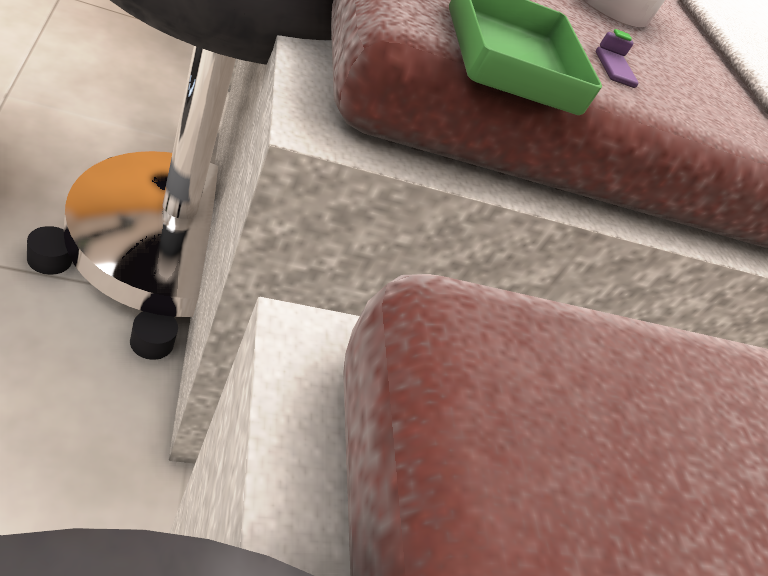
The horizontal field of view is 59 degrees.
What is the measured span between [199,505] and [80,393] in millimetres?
559

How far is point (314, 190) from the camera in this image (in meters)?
0.654

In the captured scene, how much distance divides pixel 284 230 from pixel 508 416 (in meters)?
0.395

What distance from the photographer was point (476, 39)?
0.588 metres

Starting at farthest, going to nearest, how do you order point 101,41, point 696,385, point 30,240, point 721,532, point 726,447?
point 101,41
point 30,240
point 696,385
point 726,447
point 721,532

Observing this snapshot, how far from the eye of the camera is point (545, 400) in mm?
370

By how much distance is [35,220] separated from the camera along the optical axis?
121.4 cm

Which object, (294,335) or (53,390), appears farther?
(53,390)

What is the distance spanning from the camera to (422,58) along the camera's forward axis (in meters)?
0.609

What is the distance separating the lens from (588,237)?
2.384 feet

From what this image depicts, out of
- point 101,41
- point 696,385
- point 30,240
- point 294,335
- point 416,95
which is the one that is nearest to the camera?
point 696,385

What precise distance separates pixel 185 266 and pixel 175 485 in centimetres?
34.7

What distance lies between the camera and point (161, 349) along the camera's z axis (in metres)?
1.105

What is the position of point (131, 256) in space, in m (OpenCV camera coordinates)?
(-0.405, -0.051, 1.098)

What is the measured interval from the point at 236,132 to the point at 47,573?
86.3cm

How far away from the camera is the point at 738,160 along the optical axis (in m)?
0.723

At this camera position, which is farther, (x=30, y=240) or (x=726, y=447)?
(x=30, y=240)

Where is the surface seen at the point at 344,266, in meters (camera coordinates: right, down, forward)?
(-0.042, -0.023, 0.734)

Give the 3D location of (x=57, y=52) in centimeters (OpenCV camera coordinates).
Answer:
(-73.5, -53.0, 154.2)

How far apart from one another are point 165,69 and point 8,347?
869 mm

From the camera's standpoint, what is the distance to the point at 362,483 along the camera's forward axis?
356mm

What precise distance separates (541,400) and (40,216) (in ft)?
3.675

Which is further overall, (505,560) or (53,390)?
(53,390)
